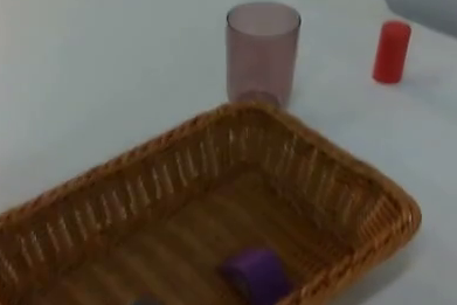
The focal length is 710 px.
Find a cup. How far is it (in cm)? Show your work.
Location: (263, 28)
Edges: (227, 48), (296, 56)
Size in the image = √((296 - 227)² + (56 - 48)²) = 69 px
Actual size ≈ 6.5 cm
Depth = focal length × actual size / size in the image = 710 × 6.5 / 69 = 66.9 cm
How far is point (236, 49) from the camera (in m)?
0.653
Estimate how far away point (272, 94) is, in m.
0.677
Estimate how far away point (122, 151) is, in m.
0.667
